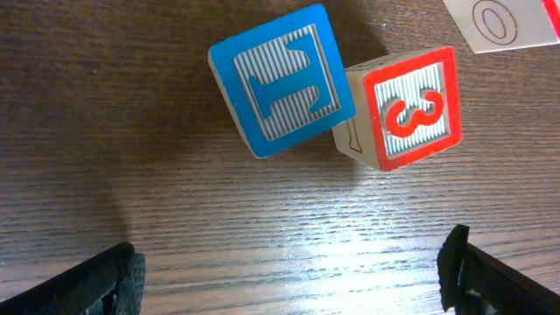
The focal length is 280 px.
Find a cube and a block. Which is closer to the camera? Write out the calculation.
Cube: pixel (502, 25), depth ≈ 9.7 cm
Block: pixel (276, 66), depth ≈ 6.9 cm
Compare the depths: 6.9 < 9.7
Answer: block
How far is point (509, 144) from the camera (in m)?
0.136
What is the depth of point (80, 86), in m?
0.087
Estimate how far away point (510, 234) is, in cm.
15.2
